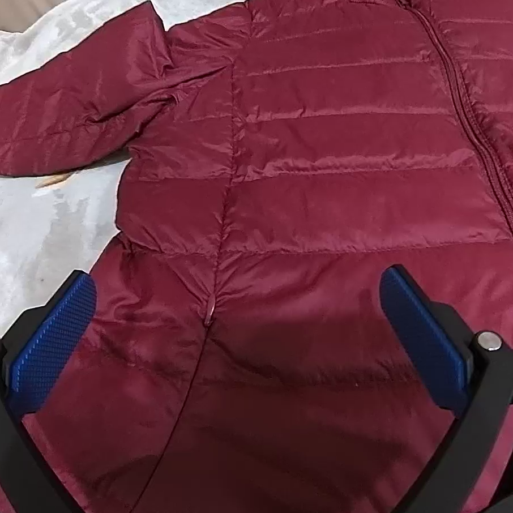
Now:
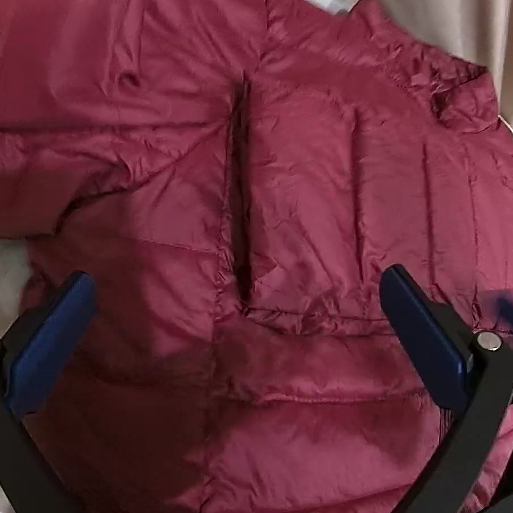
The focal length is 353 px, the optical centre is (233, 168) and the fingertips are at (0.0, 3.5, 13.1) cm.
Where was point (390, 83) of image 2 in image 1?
[351, 4]
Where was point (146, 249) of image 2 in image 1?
[188, 125]
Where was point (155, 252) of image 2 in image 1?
[194, 124]
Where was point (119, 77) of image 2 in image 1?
[162, 68]
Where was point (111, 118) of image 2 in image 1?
[163, 84]
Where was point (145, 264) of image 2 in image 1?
[188, 128]
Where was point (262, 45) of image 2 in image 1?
[250, 29]
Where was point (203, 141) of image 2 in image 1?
[217, 77]
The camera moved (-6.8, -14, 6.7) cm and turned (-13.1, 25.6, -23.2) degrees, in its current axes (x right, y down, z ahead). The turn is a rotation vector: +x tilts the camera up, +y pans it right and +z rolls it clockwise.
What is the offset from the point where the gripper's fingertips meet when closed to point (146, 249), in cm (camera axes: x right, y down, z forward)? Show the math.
Match in image 1: (188, 125)
Lens distortion: small
With the camera's turn undone = (188, 125) rotated by (13.1, -25.6, 23.2) degrees = (47, -30)
Shift in y = -30 − 249 = -279 px
Pixels from centre = -30 − 168 = -198 px
Depth = (focal length × move down − pixels from centre × move ahead) / shift = (353 × (-14) − (-198) × 6.7) / (-279) = (-4942 − (-1326.6)) / (-279) = -3615.4 / (-279) = 13.0 cm
Right of the camera ≈ -3.3 cm
Down from the camera ≈ 3.1 cm
From the fingertips = (right, down, depth) − fingertips = (-3.3, 3.1, 13.0) − (0.0, 3.5, 13.1) = (-3.3, -0.4, -0.1) cm
Is that point where the fingertips would close? maybe
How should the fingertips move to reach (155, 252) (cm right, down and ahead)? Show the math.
Match in image 1: (194, 124)
Lens distortion: small
With the camera's turn undone = (194, 124) rotated by (13.1, -25.6, 23.2) degrees = (55, -27)
Shift in y = -27 − 252 = -279 px
Pixels from centre = -27 − 168 = -195 px
Depth = (focal length × move down − pixels from centre × move ahead) / shift = (353 × (-14) − (-195) × 6.7) / (-279) = (-4942 − (-1306.5)) / (-279) = -3635.5 / (-279) = 13.0 cm
Right of the camera ≈ -3.0 cm
Down from the camera ≈ 3.2 cm
From the fingertips = (right, down, depth) − fingertips = (-3.0, 3.2, 13.0) − (0.0, 3.5, 13.1) = (-3.0, -0.3, -0.1) cm
Is that point where the fingertips would close? maybe
